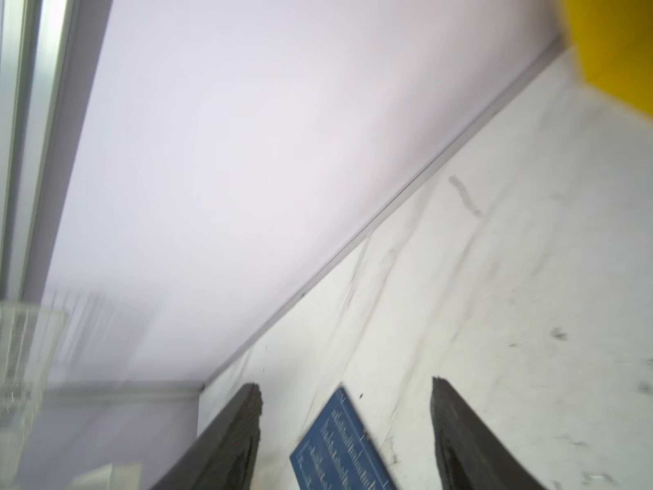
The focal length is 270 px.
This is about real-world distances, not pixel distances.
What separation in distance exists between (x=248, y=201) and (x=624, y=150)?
1.311 feet

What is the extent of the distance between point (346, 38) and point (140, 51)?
7.27 inches

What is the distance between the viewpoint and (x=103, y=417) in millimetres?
692

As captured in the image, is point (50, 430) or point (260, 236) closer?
point (260, 236)

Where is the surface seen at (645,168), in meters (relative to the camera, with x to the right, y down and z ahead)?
(0.261, -0.058, 0.207)

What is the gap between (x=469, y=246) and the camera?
0.306m

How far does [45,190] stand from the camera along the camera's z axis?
31.0cm

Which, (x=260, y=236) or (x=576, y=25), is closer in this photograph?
(x=576, y=25)

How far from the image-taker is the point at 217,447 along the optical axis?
2.70 inches

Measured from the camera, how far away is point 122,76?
0.835 feet

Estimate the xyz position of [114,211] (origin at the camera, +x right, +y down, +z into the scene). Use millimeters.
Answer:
(-260, -39, 354)

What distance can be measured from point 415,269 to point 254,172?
23.7 centimetres

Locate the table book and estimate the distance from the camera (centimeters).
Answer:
[340,449], 36.1 centimeters

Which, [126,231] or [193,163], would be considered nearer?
[193,163]

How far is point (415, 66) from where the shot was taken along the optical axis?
0.973 feet

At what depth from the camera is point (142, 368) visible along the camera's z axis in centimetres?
67.9

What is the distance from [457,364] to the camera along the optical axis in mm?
285

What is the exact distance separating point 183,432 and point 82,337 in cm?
39.0
